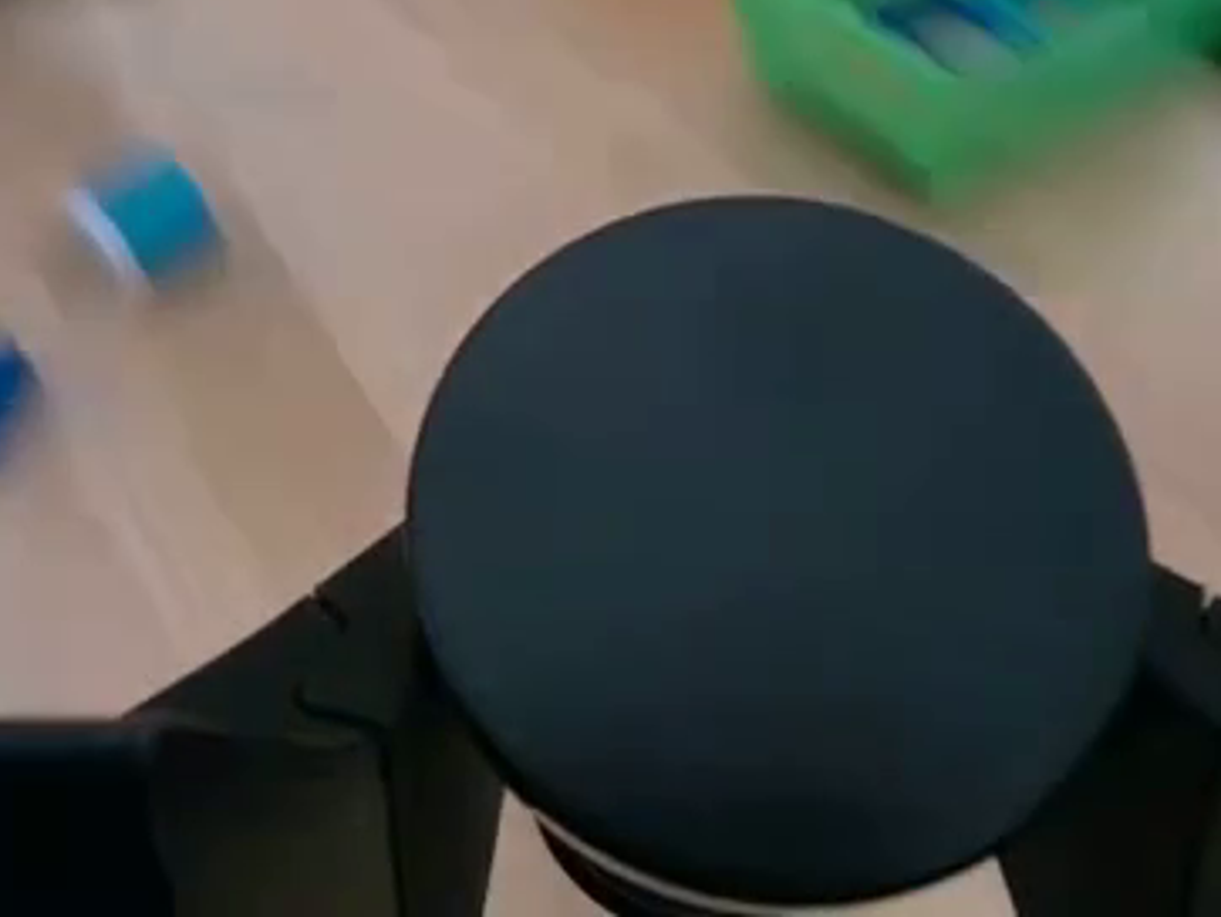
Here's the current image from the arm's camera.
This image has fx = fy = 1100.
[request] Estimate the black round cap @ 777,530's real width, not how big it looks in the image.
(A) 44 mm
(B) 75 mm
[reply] A
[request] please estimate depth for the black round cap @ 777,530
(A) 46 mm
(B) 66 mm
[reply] B
